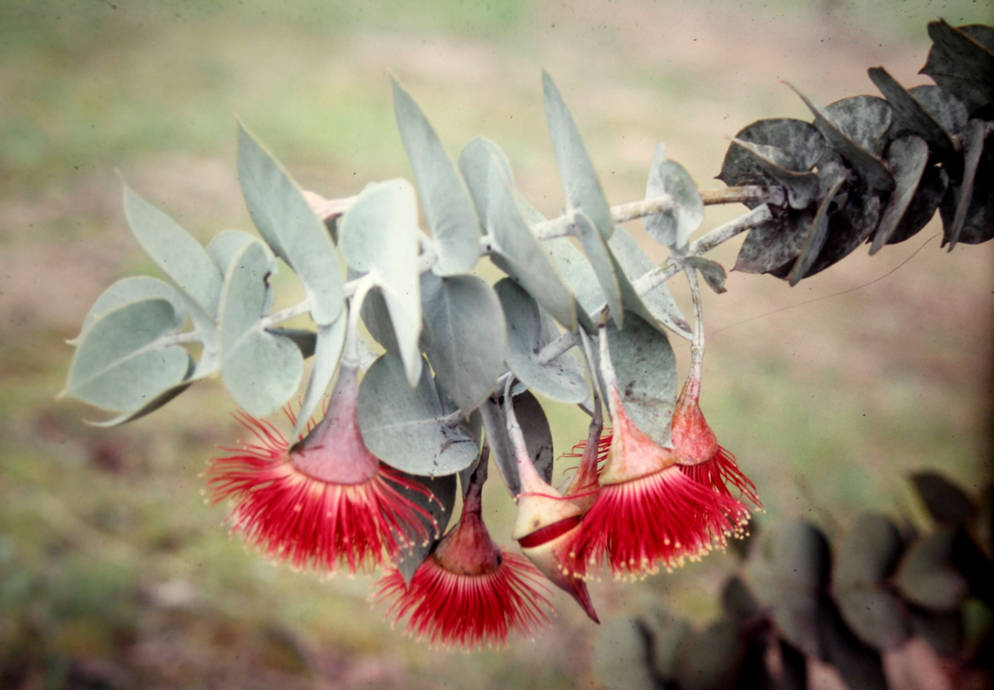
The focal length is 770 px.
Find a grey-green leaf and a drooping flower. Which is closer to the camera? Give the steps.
Grey-green leaf: pixel (389, 258), depth: about 17.9 cm
Drooping flower: pixel (647, 505), depth: about 20.4 cm
Depths: 17.9 < 20.4
Closer to the camera: grey-green leaf
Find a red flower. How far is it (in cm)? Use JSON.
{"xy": [319, 491], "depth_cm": 19.0}
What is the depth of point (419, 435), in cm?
21.0
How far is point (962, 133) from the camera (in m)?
0.238
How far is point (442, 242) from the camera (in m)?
0.191
